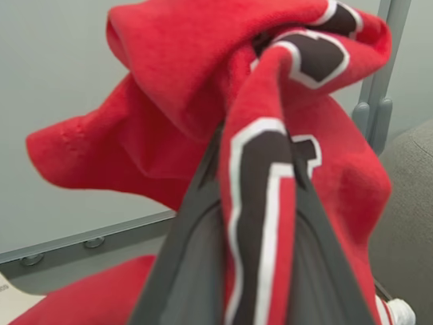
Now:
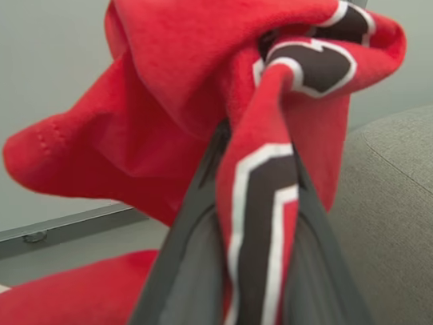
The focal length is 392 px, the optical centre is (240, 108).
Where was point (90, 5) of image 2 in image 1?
hidden
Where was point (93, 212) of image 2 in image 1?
[147, 219]
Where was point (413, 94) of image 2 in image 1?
out of view
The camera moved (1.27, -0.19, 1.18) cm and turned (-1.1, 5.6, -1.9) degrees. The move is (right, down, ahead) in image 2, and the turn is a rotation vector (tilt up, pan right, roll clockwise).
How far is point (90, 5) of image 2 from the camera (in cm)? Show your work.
Same point in image 1: hidden, so can't triangulate
Estimated depth ≈ 51.7 cm
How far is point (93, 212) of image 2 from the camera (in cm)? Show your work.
Same point in image 1: (147, 219)
Lens distortion: small
Corrected for the turn = (147, 219) rotated by (1.1, -5.6, 1.9) degrees = (102, 210)
Shift in x = 102 - 93 = 9 px, too small to triangulate
Estimated depth ≈ 67.5 cm
